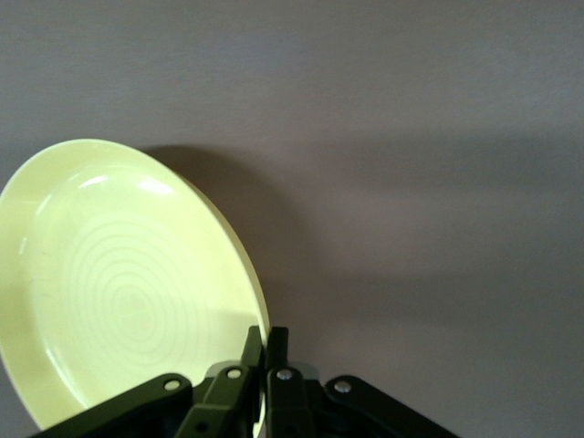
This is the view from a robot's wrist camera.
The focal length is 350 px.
Looking through the camera, the point at x=233, y=398 is about 11 centimeters away.
Along the camera's viewing axis, the point at x=270, y=186 is 21 centimeters out.
Out of the point at x=48, y=34 and the point at x=269, y=380, closest to the camera is the point at x=269, y=380.
The point at x=384, y=366 has a depth from the camera of 23 centimeters.
The real-world distance between the point at x=68, y=214 and the point at x=48, y=34 is approximately 10 centimeters.
The direct distance between the point at x=270, y=186 and the point at x=384, y=366 works out to 14 centimeters.
